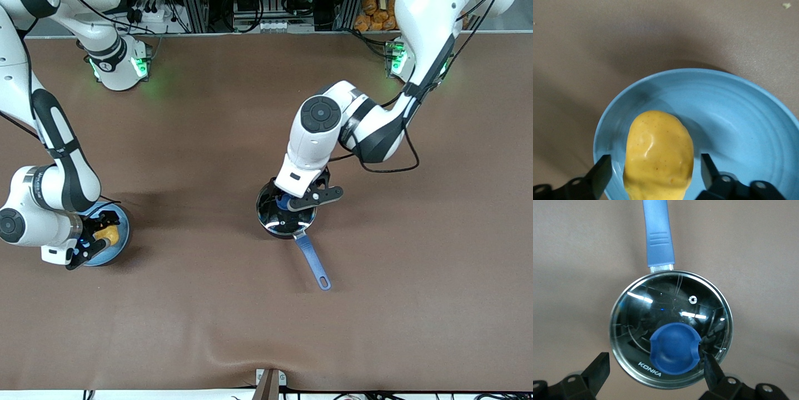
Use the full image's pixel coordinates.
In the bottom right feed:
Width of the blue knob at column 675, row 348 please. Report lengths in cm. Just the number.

5.2

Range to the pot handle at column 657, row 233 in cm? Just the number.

19.9

